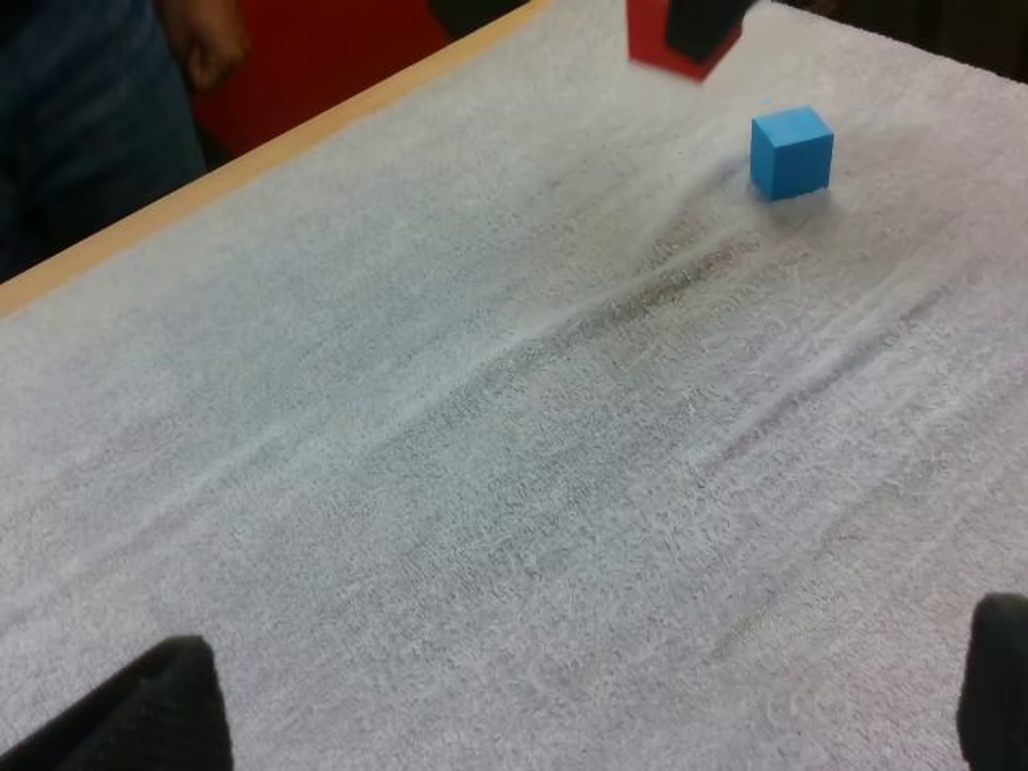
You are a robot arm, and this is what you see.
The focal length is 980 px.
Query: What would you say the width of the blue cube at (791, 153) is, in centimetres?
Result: 5 centimetres
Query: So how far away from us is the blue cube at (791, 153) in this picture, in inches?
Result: 24 inches
